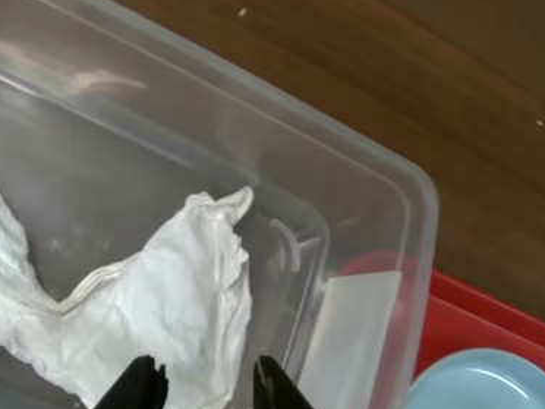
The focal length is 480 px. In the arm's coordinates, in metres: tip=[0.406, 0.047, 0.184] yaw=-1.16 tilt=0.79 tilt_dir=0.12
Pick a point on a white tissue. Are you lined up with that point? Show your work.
White tissue: pixel (157, 305)
Spot straight below the gripper: (114, 364)
Offset right in the picture ≈ 0.019 m
Offset up in the picture ≈ 0.031 m
Picture right, in the arm's axes = (cos(yaw), sin(yaw)) = (cos(-1.16), sin(-1.16)) = (0.399, -0.917)
Picture up, in the arm's axes = (-sin(yaw), cos(yaw)) = (0.917, 0.399)
Move = offset right · picture right + offset up · picture up = 0.019 · (0.399, -0.917) + 0.031 · (0.917, 0.399) = (0.036, -0.005) m
New position = tip + move = (0.406, 0.047) + (0.036, -0.005) = (0.442, 0.042) m
Distance to move = √(0.036² + (-0.005)²) = 0.036 m
Lined up (within 0.02 m)? 0.036 ≥ 0.02, so no
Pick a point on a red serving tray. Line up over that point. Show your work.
Red serving tray: pixel (473, 321)
Spot straight below the gripper: (114, 364)
Offset right in the picture ≈ 0.259 m
Offset up in the picture ≈ 0.030 m
Picture right, in the arm's axes = (cos(yaw), sin(yaw)) = (cos(-1.16), sin(-1.16)) = (0.399, -0.917)
Picture up, in the arm's axes = (-sin(yaw), cos(yaw)) = (0.917, 0.399)
Move = offset right · picture right + offset up · picture up = 0.259 · (0.399, -0.917) + 0.030 · (0.917, 0.399) = (0.131, -0.226) m
New position = tip + move = (0.406, 0.047) + (0.131, -0.226) = (0.537, -0.179) m
Distance to move = √(0.131² + (-0.226)²) = 0.261 m
Lined up before moving (within 0.02 m)? 0.261 ≥ 0.02, so no
